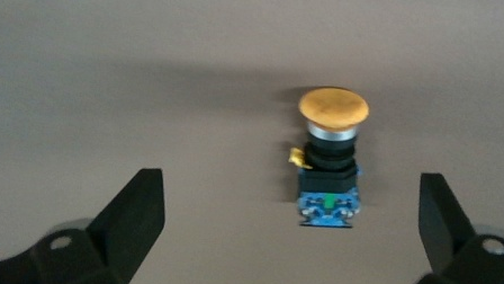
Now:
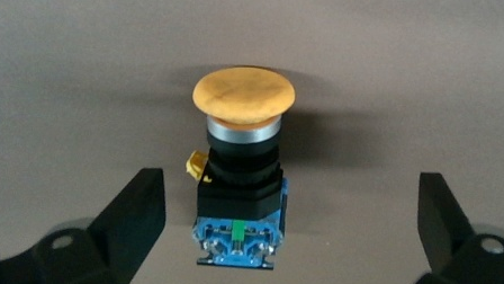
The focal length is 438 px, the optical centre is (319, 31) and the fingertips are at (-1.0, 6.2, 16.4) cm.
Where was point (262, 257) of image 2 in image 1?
[344, 219]
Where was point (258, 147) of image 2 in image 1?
[343, 143]
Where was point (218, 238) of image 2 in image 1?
[315, 206]
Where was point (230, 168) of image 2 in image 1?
[324, 158]
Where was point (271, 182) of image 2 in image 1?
[351, 167]
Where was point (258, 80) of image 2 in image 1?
[341, 98]
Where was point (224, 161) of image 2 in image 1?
[320, 153]
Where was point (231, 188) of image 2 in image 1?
[325, 171]
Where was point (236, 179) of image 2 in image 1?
[329, 165]
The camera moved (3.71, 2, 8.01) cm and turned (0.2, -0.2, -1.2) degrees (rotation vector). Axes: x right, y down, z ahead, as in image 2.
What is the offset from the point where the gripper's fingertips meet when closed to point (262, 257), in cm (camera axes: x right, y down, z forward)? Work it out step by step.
Same point in image 1: (344, 219)
Lens distortion: small
Without the rotation = (344, 219) rotated by (-0.2, 0.2, 1.2) degrees = (342, 221)
Parallax in x = 342 - 262 = 80 px
Pixels from centre = 342 - 319 = 23 px
Depth = (focal length * move right - pixels from centre * move ahead) / parallax = (438 * 3.71 - 23 * 8.01) / 80 = (1624.98 - 184.23) / 80 = 1440.75 / 80 = 18.0 cm
Right of the camera = (x - centre x) * depth / focal length = (262 - 319) * 18.0 / 438 = -2.3 cm
Down from the camera = (y - centre y) * depth / focal length = (257 - 31) * 18.0 / 438 = 9.3 cm
From the fingertips = (right, down, depth) - fingertips = (-2.3, 9.3, 18.0) - (-1.0, 6.2, 16.4) = (-1.3, 3.1, 1.6) cm
Would the fingertips close on that exact spot? no
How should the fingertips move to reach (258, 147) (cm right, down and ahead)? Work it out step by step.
Same point in image 1: (343, 143)
Lens distortion: small
Without the rotation = (343, 143) rotated by (-0.2, 0.2, 1.2) degrees = (342, 145)
Parallax in x = 342 - 258 = 84 px
Pixels from centre = 342 - 319 = 23 px
Depth = (focal length * move right - pixels from centre * move ahead) / parallax = (438 * 3.71 - 23 * 8.01) / 84 = (1624.98 - 184.23) / 84 = 1440.75 / 84 = 17.2 cm
Right of the camera = (x - centre x) * depth / focal length = (258 - 319) * 17.2 / 438 = -2.4 cm
Down from the camera = (y - centre y) * depth / focal length = (147 - 31) * 17.2 / 438 = 4.6 cm
From the fingertips = (right, down, depth) - fingertips = (-2.4, 4.6, 17.2) - (-1.0, 6.2, 16.4) = (-1.4, -1.6, 0.8) cm
Would the fingertips close on that exact spot? maybe
